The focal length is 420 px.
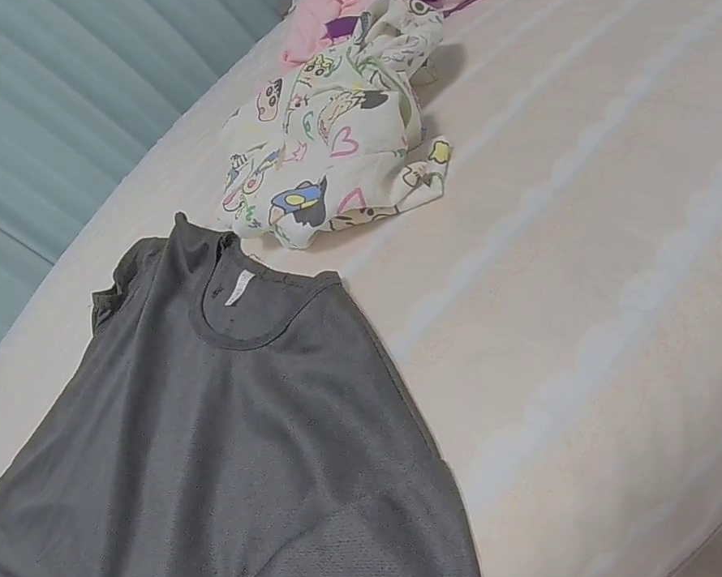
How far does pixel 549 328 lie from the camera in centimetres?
16.8

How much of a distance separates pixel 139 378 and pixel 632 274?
1.051 feet

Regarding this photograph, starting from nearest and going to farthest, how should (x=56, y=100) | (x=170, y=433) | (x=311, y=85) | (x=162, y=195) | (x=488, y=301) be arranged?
(x=488, y=301) < (x=170, y=433) < (x=311, y=85) < (x=162, y=195) < (x=56, y=100)

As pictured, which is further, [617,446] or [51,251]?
[51,251]

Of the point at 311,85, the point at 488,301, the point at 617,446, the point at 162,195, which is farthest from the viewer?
the point at 162,195

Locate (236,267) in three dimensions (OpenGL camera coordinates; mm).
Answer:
(-102, 20, -345)

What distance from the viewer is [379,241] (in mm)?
269

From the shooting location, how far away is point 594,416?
5.54 inches

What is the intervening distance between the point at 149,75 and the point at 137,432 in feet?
5.330

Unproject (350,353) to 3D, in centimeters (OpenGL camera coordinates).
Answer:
(-0.5, -3.2, -20.6)

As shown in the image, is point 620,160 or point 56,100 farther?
point 56,100

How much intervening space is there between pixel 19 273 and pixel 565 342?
1913mm

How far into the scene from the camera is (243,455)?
196 millimetres

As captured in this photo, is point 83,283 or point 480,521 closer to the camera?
point 480,521

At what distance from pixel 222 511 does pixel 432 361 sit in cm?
12.6

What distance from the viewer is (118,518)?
0.214m

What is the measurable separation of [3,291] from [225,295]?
1713 mm

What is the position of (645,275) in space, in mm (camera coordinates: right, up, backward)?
(115, 11, -161)

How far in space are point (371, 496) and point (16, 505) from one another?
0.438 meters

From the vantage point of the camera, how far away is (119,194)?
108.0 cm

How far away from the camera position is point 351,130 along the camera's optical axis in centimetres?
26.1

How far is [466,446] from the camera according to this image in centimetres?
15.3

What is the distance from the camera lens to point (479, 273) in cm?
20.8
